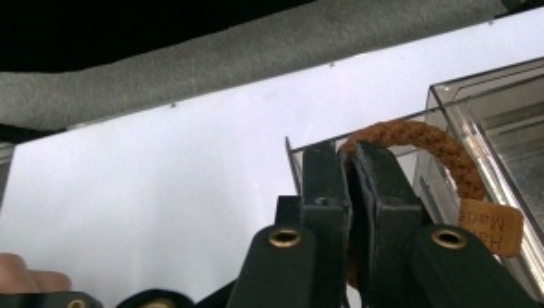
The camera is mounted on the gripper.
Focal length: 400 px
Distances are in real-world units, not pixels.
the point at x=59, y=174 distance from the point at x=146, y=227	8.7 centimetres
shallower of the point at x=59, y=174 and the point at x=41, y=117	the point at x=59, y=174
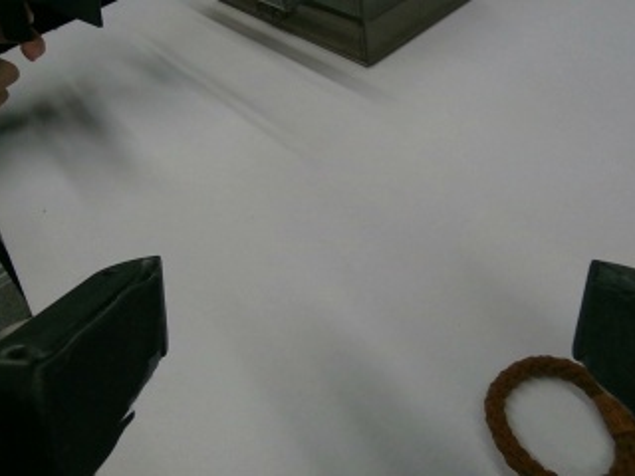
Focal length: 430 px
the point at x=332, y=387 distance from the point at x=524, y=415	7.8 centimetres
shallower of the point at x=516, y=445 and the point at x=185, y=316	the point at x=516, y=445
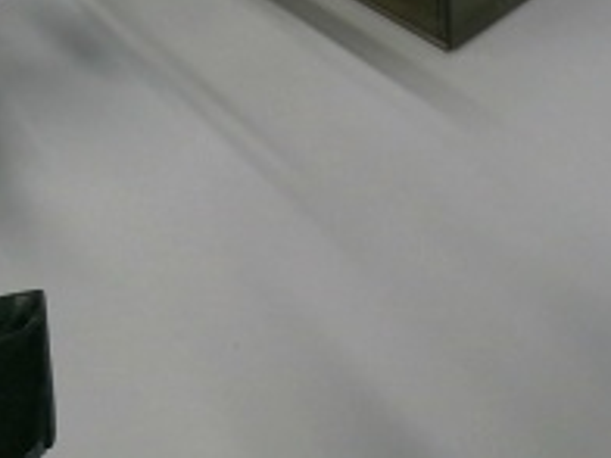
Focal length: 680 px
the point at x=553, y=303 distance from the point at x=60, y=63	27.4 centimetres
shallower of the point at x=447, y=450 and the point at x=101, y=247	the point at x=447, y=450
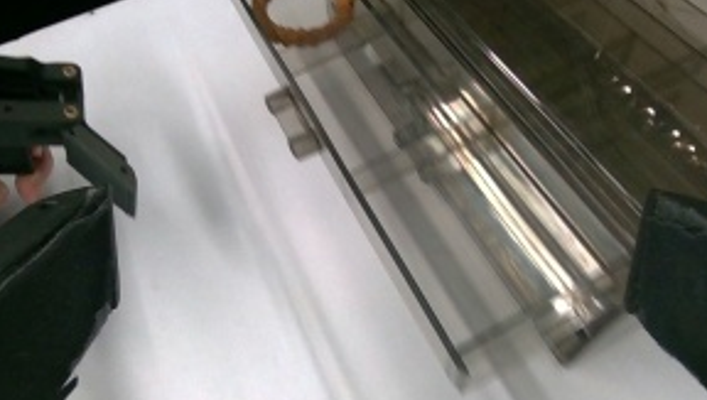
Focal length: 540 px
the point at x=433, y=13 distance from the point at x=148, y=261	19.2 centimetres
